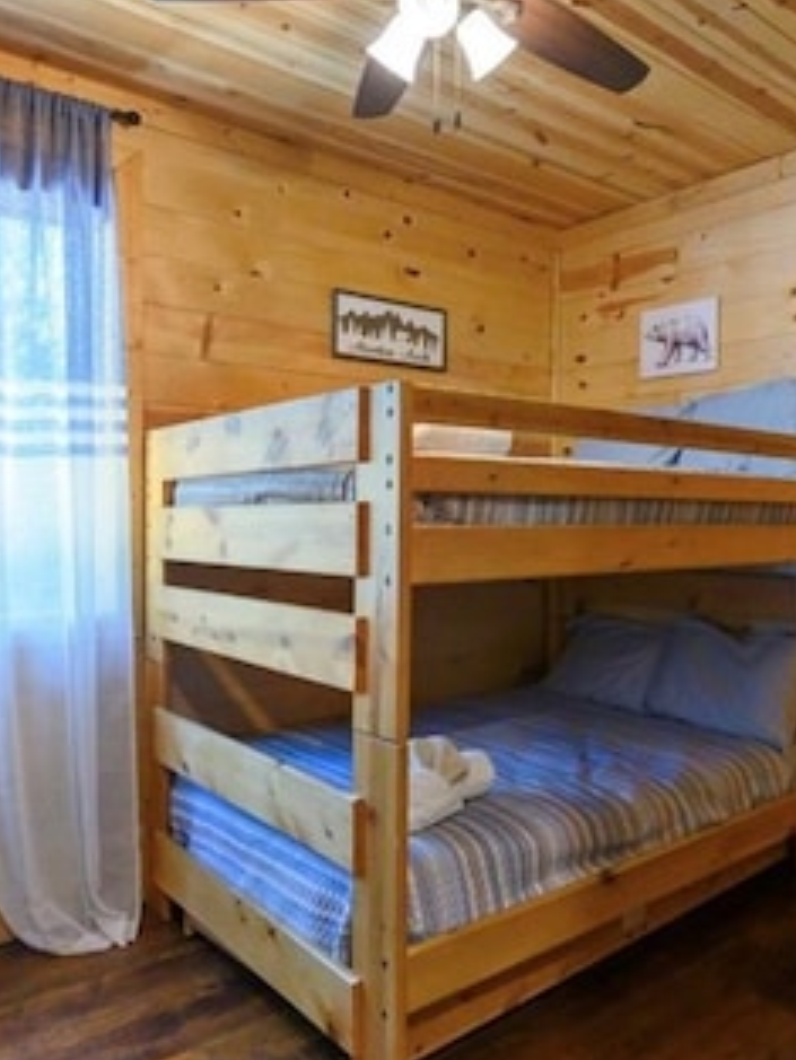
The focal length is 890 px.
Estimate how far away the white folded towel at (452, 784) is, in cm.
196.3
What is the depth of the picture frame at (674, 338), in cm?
323.1
